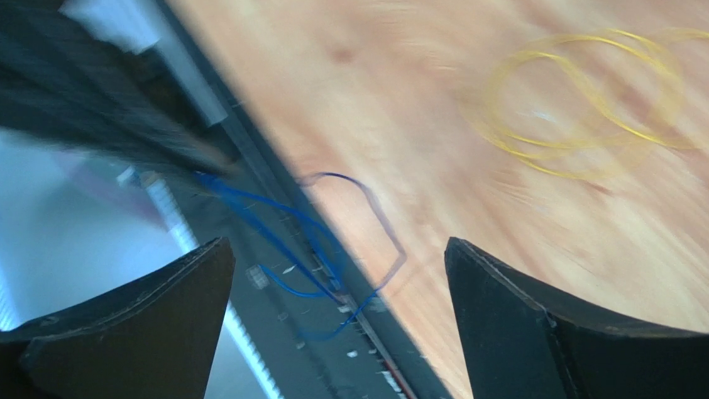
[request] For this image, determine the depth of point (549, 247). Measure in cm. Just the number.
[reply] 34.3
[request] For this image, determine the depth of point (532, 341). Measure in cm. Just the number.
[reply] 8.1
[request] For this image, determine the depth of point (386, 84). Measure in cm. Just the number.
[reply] 40.0
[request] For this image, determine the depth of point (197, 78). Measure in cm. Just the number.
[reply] 48.6
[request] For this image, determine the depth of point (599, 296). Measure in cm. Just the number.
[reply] 32.9
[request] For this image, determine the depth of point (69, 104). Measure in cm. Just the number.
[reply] 10.6
